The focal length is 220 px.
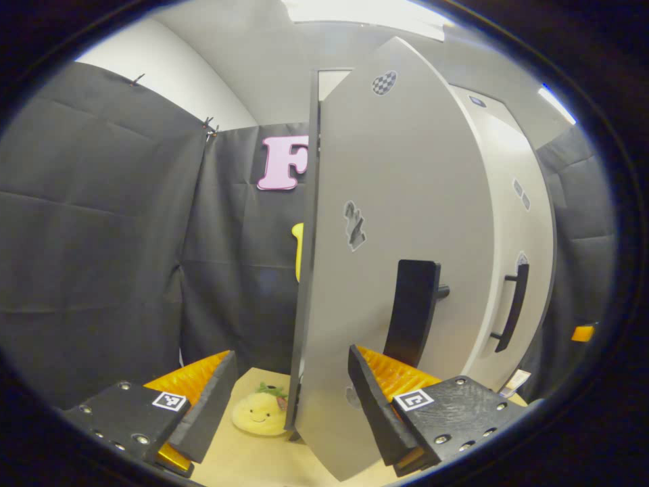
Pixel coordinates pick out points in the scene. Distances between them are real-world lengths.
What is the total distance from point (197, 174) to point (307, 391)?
1.16 m

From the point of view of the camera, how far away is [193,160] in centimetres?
91.7

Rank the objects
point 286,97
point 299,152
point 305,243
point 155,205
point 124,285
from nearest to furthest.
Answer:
point 305,243
point 124,285
point 155,205
point 299,152
point 286,97

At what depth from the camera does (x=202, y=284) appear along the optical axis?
0.84m

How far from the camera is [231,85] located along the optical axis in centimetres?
162.1

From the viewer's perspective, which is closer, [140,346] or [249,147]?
[140,346]

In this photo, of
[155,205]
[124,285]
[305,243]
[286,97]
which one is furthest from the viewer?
[286,97]

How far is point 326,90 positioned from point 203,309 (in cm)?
103.7

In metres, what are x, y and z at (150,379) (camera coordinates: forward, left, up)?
(0.507, 0.708, -0.674)

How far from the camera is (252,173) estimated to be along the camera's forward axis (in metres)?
0.95

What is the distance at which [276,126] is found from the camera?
3.269ft

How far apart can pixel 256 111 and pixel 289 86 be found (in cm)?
67.7

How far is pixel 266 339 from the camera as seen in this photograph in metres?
0.84

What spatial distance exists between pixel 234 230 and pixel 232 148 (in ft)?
1.76

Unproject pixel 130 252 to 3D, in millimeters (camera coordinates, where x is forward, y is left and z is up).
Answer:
(569, 721, -39)

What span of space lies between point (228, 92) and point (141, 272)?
7.601ft

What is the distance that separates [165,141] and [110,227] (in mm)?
552

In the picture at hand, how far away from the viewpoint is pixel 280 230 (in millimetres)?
892

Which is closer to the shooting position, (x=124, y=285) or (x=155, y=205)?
(x=124, y=285)

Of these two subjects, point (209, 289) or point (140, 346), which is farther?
point (209, 289)

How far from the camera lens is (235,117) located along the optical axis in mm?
1905

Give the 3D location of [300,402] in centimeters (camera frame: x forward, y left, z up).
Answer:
(32.6, 3.2, -36.9)

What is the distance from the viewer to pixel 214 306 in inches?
32.99
